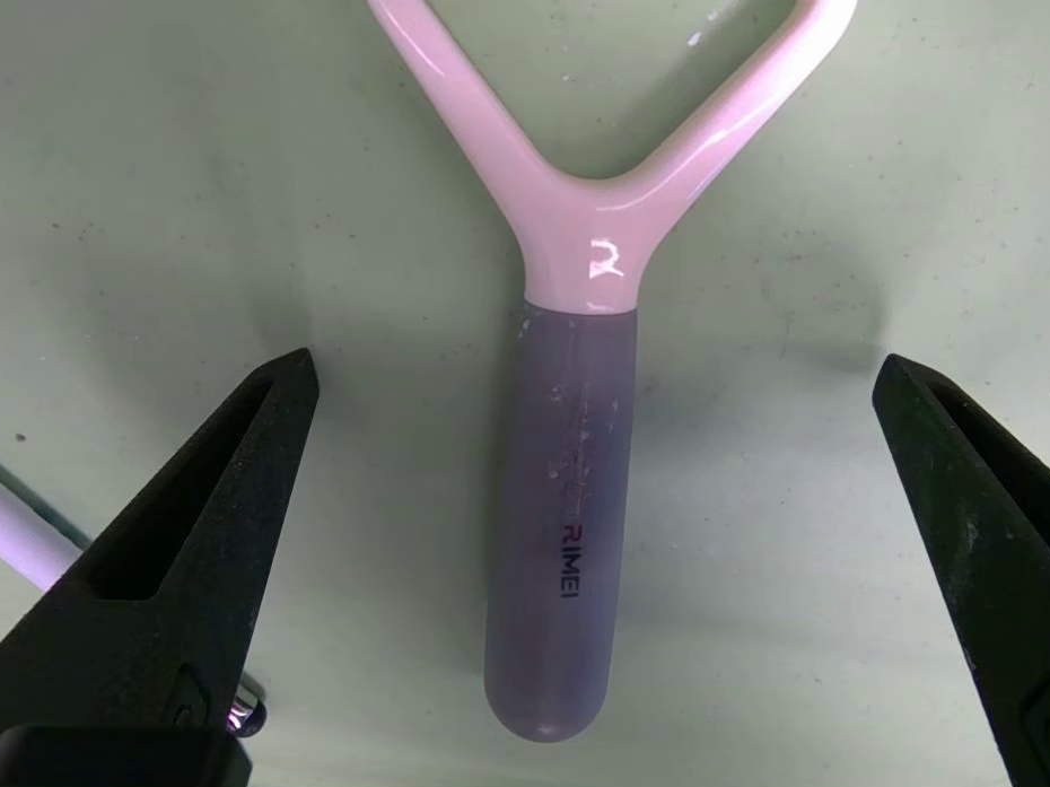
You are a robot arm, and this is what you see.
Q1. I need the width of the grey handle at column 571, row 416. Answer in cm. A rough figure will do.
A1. 2 centimeters.

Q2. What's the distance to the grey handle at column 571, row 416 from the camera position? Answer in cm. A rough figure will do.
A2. 13 centimeters.

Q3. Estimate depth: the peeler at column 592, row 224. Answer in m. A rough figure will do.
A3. 0.12 meters.

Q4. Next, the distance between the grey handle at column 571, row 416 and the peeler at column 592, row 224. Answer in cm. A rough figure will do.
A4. 3 centimeters.

